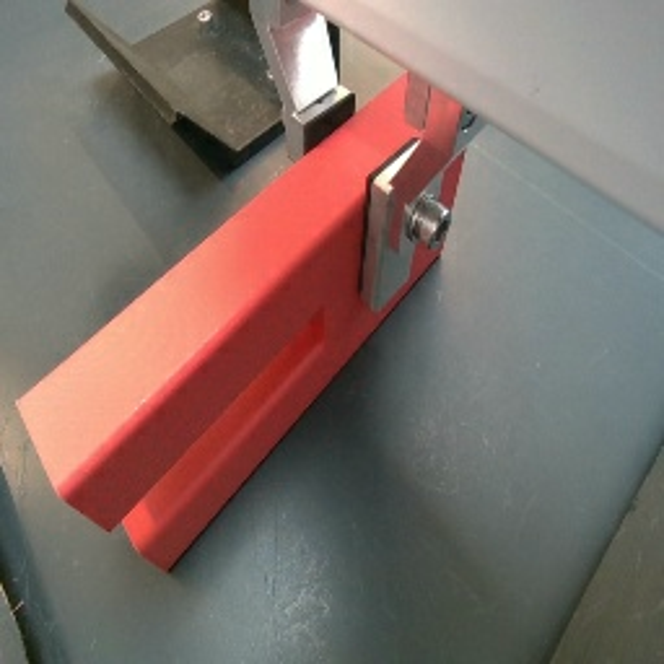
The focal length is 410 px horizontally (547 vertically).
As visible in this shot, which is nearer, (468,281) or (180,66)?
(468,281)

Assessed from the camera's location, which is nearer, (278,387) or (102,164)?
(278,387)

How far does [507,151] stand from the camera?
22.0cm

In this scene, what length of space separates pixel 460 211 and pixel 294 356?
0.369 feet

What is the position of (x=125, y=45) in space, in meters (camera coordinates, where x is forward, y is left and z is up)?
(0.237, 0.117, 0.128)

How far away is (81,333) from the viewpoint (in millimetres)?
177

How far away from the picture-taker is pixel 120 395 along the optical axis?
9.1cm

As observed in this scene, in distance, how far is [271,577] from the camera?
13.3 centimetres

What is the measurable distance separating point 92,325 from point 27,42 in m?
0.216

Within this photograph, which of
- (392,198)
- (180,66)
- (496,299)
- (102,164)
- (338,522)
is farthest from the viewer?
(180,66)

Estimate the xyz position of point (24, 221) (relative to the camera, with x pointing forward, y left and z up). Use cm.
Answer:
(20.9, 15.6, 4.4)

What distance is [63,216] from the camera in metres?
0.210

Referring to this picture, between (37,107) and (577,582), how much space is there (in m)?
0.334

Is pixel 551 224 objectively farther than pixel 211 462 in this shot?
Yes

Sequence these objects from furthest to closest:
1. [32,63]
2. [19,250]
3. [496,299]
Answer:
1. [32,63]
2. [19,250]
3. [496,299]

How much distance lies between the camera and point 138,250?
0.198 m

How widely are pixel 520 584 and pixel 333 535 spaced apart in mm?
61

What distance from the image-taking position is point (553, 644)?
0.400 ft

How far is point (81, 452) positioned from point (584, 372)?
173 millimetres

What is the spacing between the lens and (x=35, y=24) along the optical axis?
0.298 metres

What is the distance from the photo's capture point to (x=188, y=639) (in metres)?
0.126

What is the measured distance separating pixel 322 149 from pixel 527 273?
0.362ft

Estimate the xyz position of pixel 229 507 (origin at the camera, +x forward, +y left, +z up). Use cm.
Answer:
(14.3, 3.3, -4.6)
